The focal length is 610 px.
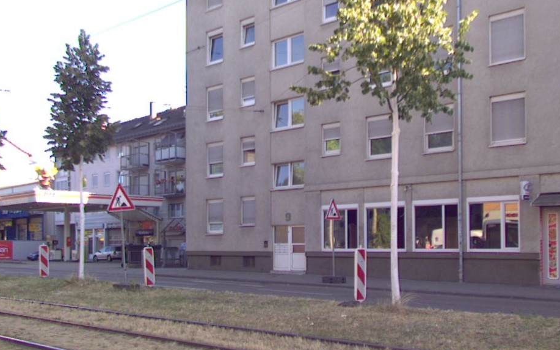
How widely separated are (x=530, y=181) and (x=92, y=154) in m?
13.8

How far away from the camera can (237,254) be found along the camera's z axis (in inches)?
1110

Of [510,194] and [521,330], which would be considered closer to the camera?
[521,330]

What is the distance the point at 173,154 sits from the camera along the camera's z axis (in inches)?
2131

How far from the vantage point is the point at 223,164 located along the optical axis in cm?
2927

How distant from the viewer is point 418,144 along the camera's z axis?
22.5 m

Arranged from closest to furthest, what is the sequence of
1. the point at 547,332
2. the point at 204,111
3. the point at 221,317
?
the point at 547,332 → the point at 221,317 → the point at 204,111

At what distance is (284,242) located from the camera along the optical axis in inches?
1093

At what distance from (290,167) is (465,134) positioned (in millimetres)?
8202

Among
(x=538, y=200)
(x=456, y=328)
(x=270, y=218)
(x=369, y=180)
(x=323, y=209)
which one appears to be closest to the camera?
(x=456, y=328)

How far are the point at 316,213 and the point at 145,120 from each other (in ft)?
152

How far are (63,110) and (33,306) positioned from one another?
667 centimetres

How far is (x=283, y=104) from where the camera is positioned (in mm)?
27465

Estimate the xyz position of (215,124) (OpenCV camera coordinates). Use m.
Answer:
(-3.12, -2.34, 29.83)

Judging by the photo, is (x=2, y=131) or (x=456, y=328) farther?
(x=2, y=131)

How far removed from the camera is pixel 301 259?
1020 inches

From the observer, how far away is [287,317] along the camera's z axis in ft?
35.3

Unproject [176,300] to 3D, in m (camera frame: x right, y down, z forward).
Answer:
(-2.45, 2.89, 14.32)

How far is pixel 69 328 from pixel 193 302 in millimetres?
4016

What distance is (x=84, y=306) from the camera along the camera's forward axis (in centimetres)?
1371

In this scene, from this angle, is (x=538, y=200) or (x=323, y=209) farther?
(x=323, y=209)

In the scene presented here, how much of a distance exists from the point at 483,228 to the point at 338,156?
6.92 m

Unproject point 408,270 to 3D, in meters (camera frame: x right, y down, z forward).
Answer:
(4.76, 3.42, 22.31)
